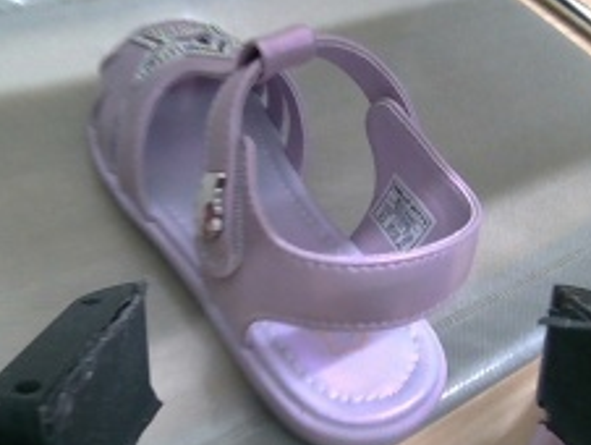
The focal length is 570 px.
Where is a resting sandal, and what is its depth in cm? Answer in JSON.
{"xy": [317, 297], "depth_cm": 11.2}
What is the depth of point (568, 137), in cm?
26.2
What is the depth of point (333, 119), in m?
0.248
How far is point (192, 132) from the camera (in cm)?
18.9
